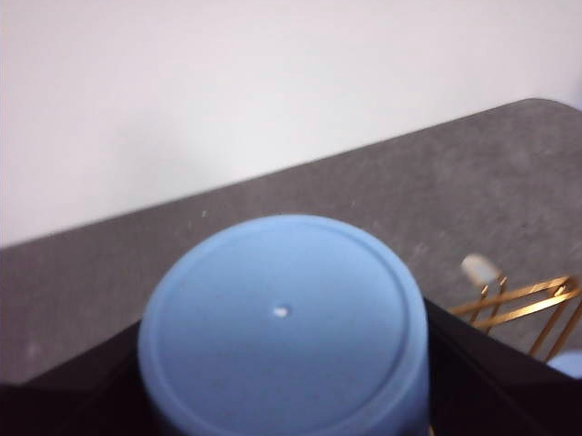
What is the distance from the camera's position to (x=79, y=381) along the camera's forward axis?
79 mm

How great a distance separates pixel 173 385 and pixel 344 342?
0.033m

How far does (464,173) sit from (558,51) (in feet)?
1.149

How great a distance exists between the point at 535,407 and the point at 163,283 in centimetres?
7.5

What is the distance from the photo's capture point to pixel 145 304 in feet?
1.585

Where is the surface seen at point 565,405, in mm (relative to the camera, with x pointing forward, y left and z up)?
(61, -41, -28)

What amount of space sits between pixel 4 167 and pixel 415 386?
570 millimetres

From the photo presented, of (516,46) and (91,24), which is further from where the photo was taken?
(516,46)

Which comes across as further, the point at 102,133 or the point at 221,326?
the point at 102,133

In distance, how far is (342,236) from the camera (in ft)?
0.318

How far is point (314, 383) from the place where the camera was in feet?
0.248

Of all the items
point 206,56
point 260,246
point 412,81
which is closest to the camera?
point 260,246

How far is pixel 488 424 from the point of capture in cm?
8.1

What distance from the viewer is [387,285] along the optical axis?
8.9 cm

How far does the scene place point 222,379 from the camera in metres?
0.078

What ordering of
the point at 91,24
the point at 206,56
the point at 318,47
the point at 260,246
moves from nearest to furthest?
the point at 260,246 < the point at 91,24 < the point at 206,56 < the point at 318,47

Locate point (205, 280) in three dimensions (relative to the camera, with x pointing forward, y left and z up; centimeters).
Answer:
(9.3, 1.9, -1.4)

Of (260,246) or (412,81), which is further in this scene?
(412,81)

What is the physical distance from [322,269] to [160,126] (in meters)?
0.512

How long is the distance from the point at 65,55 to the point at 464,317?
52.1 centimetres

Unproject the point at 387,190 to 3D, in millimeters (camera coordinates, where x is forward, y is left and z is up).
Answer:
(633, -148, 42)

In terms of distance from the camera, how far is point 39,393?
6.5cm

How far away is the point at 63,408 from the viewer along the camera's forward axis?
0.223 ft
